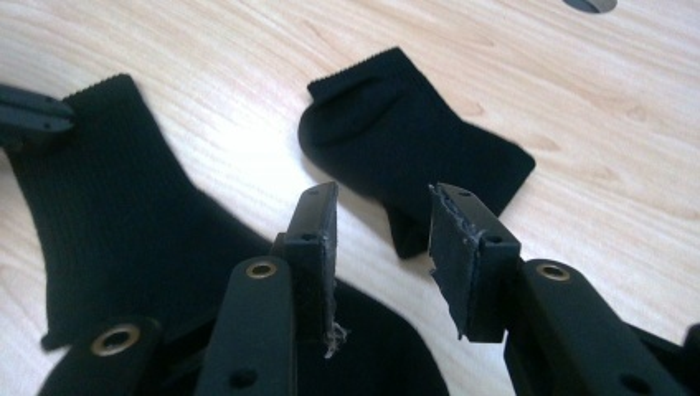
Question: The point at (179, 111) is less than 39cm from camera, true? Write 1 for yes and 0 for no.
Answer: 1

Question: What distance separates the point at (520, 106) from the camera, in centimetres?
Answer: 23.3

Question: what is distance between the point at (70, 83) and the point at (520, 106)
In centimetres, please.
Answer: 28.6

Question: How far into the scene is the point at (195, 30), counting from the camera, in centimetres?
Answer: 24.8

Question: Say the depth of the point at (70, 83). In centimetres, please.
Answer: 22.1

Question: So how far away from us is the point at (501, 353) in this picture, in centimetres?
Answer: 16.5

